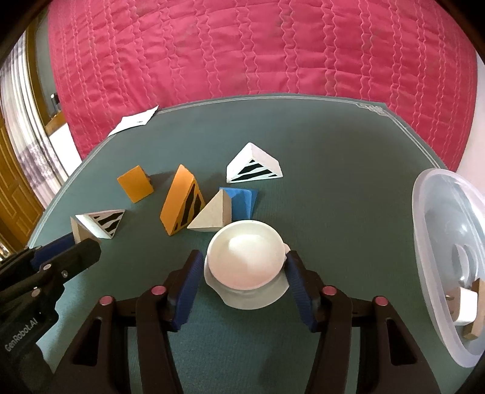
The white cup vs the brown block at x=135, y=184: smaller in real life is the brown block.
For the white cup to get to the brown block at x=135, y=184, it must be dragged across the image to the left.
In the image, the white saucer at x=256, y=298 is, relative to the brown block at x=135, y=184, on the right.
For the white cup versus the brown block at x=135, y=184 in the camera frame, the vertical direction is down.
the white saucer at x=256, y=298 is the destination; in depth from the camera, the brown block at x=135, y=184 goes closer
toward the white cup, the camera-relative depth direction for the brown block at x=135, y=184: closer
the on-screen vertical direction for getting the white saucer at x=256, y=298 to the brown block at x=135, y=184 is up
